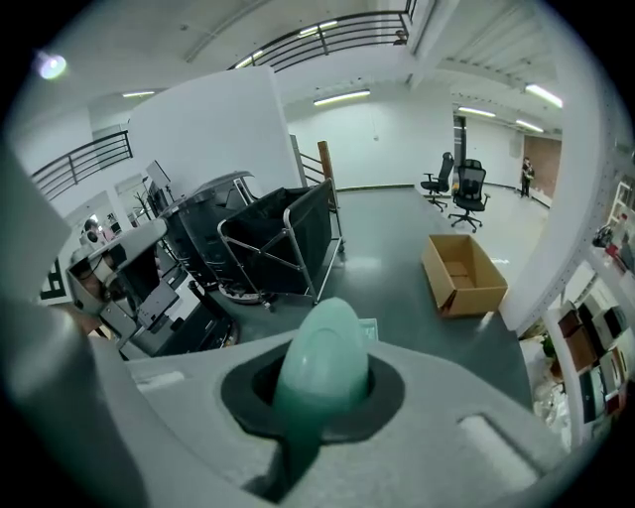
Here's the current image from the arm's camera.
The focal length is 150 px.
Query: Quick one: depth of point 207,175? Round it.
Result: 143 centimetres
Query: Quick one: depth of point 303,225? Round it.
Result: 79 centimetres
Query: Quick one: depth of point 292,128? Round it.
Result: 319 centimetres
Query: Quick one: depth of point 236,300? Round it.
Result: 127 centimetres
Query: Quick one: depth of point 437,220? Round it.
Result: 187 centimetres
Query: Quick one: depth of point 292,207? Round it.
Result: 65 centimetres
